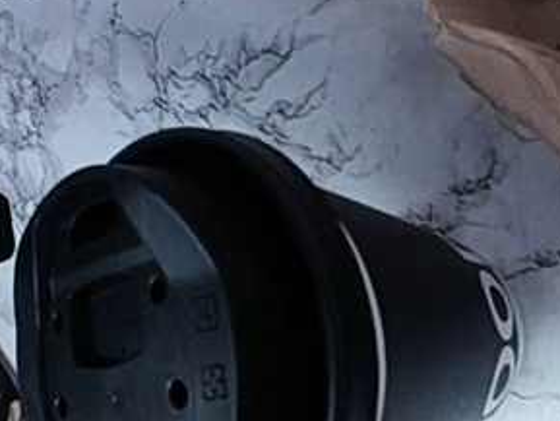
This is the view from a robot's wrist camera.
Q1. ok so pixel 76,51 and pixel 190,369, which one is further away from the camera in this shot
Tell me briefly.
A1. Pixel 76,51 lies farther out.

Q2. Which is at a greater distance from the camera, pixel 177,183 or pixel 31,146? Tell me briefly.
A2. Probably pixel 31,146.

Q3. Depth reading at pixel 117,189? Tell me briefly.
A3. Pixel 117,189 sits about 112 millimetres away.

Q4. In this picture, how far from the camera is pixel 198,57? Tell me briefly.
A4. I'd say 300 millimetres.

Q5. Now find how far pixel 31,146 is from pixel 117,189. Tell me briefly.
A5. ~319 millimetres

